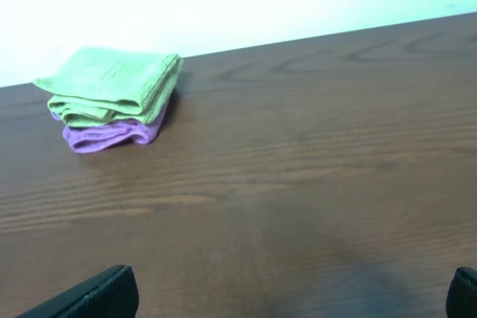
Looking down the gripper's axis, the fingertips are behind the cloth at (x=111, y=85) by 321 mm.
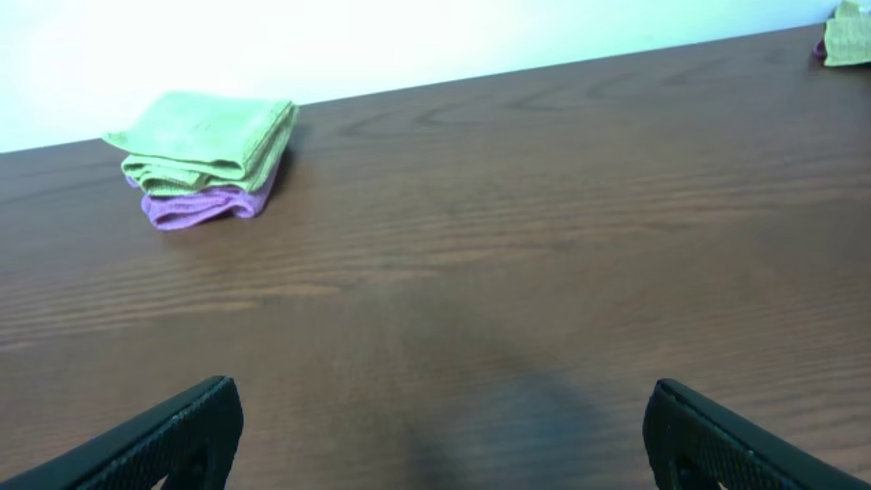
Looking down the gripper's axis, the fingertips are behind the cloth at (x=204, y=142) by 319 mm.
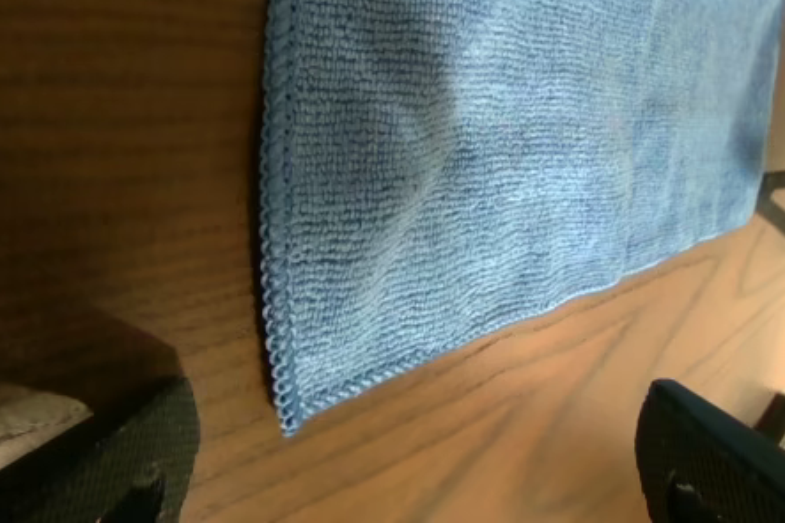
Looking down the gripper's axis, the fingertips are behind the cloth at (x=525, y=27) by 83 mm.
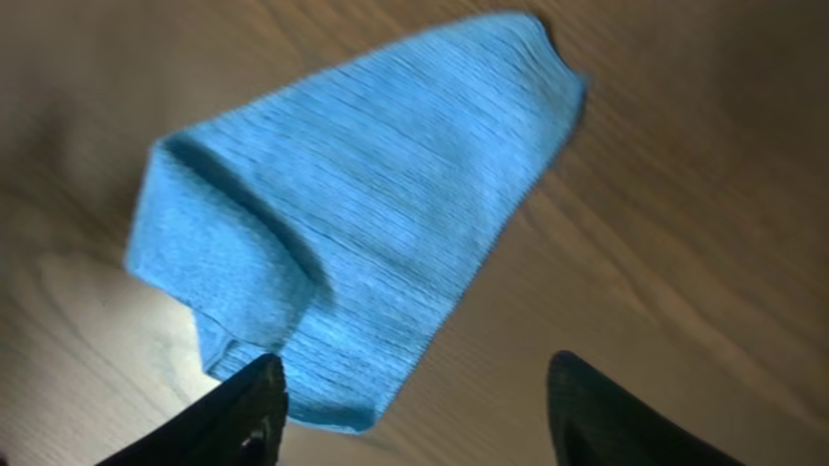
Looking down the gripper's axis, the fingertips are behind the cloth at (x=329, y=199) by 184 mm.
